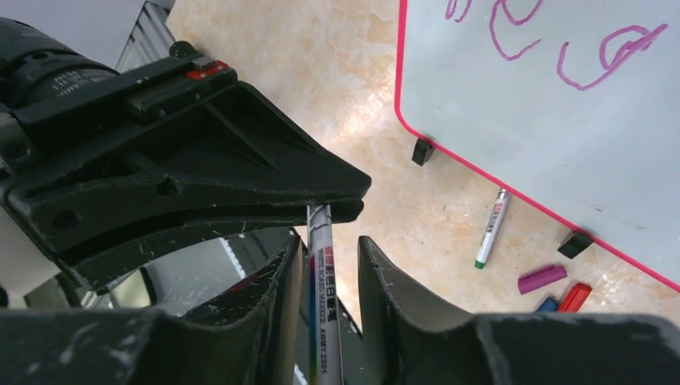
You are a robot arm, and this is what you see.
If arms enter from the left and right edges of the photo and the nearer arm always does the grasp, should the right arm take the whiteboard at pixel (539, 80)?
Yes

To get the whiteboard at pixel (539, 80) out of the picture by the shortest sideways route, do I slide it right or left?
Right

